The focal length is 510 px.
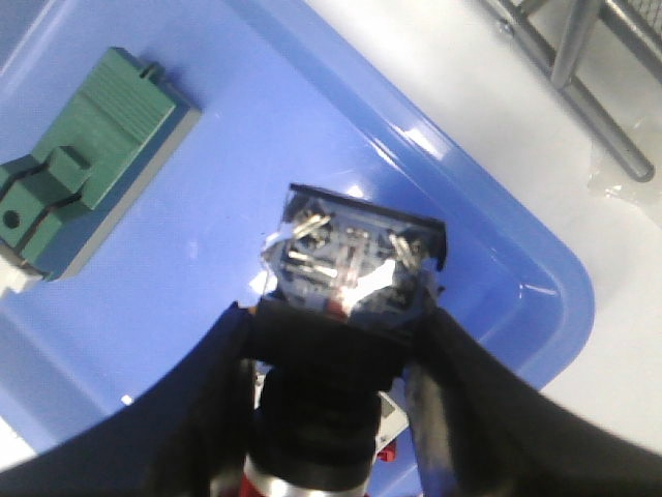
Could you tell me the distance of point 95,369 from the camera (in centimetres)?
28.9

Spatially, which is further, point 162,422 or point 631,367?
point 631,367

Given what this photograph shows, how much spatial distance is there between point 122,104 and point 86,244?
0.078 metres

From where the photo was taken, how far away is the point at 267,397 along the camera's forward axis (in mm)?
113

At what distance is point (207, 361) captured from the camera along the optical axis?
3.61 inches

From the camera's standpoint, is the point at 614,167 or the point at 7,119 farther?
the point at 7,119

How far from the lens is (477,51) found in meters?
0.246

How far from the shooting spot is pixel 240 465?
0.348ft

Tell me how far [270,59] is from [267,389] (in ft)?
0.620

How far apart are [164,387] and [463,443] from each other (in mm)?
49

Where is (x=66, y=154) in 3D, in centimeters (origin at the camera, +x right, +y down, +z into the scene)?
(-12.4, -3.3, 24.0)

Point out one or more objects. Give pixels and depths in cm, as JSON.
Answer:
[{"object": "green block", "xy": [89, 155], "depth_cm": 24.4}]

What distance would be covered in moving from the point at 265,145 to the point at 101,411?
0.177 metres

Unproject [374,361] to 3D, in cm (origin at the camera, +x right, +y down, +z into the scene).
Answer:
(0.9, 2.8, 10.6)

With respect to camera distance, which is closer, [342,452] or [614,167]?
[342,452]

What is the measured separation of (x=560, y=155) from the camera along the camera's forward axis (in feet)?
0.803

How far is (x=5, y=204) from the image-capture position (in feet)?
0.771

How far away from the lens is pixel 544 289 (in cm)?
23.3
